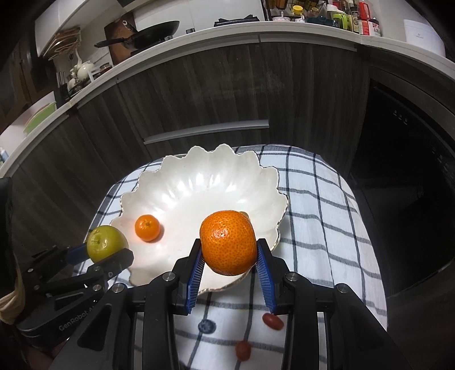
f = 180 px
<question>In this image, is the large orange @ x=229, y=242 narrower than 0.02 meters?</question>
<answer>No.</answer>
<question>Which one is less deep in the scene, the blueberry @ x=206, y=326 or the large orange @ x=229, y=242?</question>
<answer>It's the large orange.</answer>
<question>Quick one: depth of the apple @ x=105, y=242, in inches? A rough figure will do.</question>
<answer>Around 5 inches.</answer>
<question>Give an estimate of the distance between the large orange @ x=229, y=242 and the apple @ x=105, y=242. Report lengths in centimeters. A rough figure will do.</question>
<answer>13 centimeters</answer>
